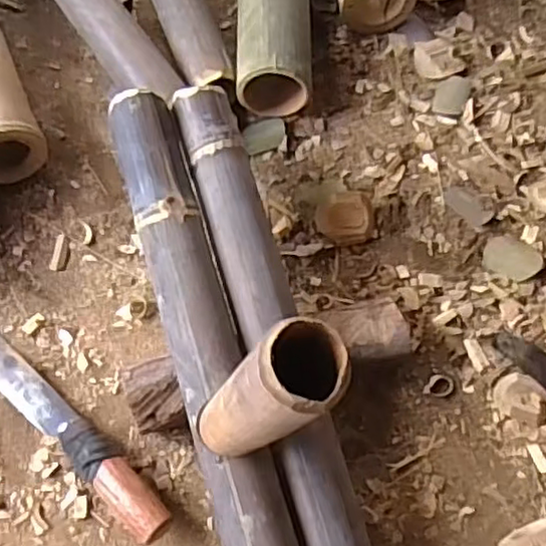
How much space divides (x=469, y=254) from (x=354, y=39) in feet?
0.99

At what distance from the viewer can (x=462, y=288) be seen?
69.3cm

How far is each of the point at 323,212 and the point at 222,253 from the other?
157mm

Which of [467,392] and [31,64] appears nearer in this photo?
[467,392]

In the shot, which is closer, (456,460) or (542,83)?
(456,460)

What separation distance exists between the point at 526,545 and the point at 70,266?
0.52m

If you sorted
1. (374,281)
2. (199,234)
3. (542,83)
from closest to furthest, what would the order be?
(199,234), (374,281), (542,83)

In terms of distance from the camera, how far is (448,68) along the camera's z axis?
0.78 m

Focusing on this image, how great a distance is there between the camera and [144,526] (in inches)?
22.58

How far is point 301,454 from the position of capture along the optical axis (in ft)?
1.77

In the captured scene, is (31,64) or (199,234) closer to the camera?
(199,234)

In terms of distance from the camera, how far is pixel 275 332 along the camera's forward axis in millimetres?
370

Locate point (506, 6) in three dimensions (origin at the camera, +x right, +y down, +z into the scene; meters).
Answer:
(0.285, -0.322, 0.839)

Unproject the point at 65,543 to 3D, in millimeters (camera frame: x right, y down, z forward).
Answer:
(-195, 256, 610)

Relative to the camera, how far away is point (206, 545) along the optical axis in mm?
607

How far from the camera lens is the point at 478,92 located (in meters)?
0.78

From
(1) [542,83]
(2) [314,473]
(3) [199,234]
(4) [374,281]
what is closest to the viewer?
(2) [314,473]

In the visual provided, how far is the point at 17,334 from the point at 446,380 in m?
0.44

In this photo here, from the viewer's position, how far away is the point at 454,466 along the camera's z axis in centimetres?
62.2

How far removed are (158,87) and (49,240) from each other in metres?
0.20

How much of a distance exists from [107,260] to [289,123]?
0.834 feet

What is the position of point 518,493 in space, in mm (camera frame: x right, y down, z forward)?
(229, 207, 608)

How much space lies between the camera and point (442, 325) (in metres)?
0.68
